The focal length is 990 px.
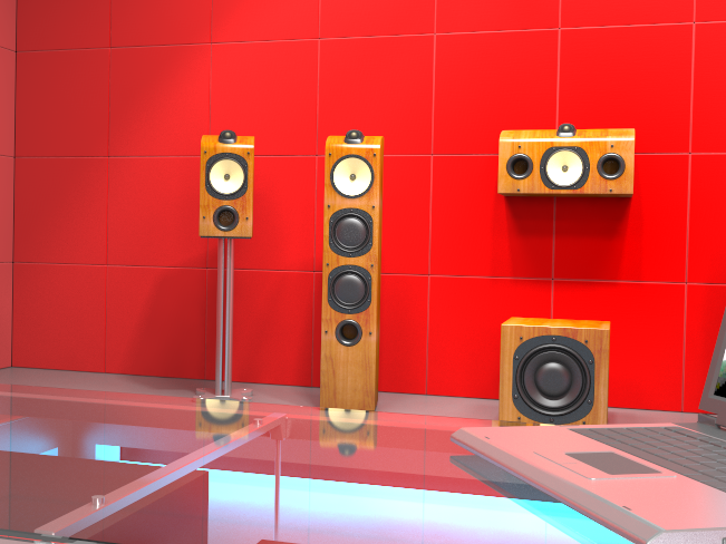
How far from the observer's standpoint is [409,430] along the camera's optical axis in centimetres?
103

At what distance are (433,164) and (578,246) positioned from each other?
0.67 metres

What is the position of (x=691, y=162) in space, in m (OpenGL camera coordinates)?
(1.26, 0.42, -3.88)

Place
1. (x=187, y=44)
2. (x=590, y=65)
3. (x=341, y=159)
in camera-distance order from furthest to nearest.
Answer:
1. (x=187, y=44)
2. (x=590, y=65)
3. (x=341, y=159)

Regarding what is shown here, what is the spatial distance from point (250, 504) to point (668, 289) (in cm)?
343

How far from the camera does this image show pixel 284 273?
429 cm

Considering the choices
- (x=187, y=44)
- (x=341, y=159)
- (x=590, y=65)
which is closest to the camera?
(x=341, y=159)

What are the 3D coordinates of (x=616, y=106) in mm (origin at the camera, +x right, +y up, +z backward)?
(989, 649, -3939)

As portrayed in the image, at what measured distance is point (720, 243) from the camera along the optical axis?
3.86m

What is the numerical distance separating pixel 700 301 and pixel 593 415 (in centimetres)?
80

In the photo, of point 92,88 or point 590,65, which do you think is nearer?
point 590,65

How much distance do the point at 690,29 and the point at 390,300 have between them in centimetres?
158

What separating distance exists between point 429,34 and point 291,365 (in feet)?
4.99

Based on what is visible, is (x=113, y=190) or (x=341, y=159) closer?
(x=341, y=159)

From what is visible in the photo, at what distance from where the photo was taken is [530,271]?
403cm

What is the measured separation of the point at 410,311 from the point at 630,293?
2.88 feet

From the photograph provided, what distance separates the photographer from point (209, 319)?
438cm

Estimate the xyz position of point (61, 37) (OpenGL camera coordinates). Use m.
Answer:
(-1.40, 1.10, -4.53)

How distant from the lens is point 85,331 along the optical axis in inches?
179

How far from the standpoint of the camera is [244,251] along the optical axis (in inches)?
171

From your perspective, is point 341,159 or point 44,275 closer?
point 341,159

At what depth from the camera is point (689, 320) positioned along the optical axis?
3.90 meters

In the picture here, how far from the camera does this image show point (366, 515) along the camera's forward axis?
2.33 feet
